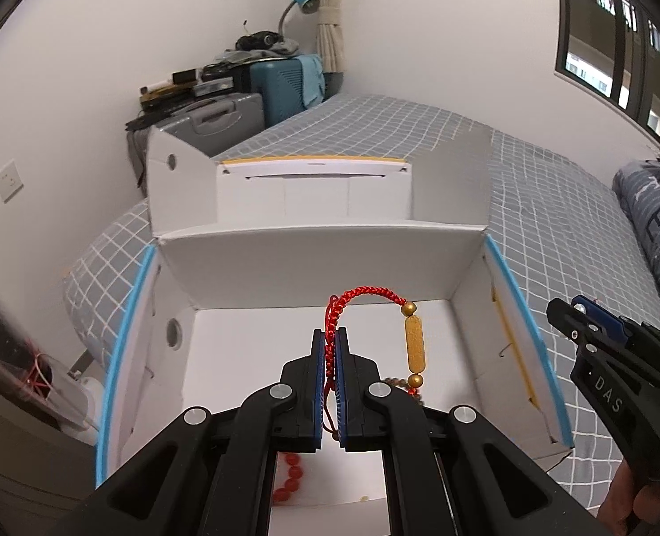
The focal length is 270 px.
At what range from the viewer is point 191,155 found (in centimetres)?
31.2

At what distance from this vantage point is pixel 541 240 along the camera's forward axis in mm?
481

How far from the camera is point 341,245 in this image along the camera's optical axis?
25.2 centimetres

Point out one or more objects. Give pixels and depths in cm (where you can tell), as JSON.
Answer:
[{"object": "red cord bracelet", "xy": [377, 293]}, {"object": "open white box", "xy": [321, 266], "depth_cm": 27.1}]

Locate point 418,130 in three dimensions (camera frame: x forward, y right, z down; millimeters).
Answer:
(865, 321, -501)

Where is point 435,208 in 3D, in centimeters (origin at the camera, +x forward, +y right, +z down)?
(37.7, 15.5, -8.9)

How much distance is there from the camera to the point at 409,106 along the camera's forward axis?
0.99 meters

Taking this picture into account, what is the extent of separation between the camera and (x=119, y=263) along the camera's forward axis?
1.169 ft

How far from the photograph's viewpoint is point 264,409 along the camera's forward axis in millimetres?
66

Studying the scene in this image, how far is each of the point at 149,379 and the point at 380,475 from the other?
0.23m

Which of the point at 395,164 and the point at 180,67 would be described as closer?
the point at 395,164

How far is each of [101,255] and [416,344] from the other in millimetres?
518

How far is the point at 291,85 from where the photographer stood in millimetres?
894

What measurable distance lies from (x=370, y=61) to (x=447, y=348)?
1.27 meters

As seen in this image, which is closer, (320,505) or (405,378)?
(320,505)

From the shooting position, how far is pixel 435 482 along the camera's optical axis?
40 mm
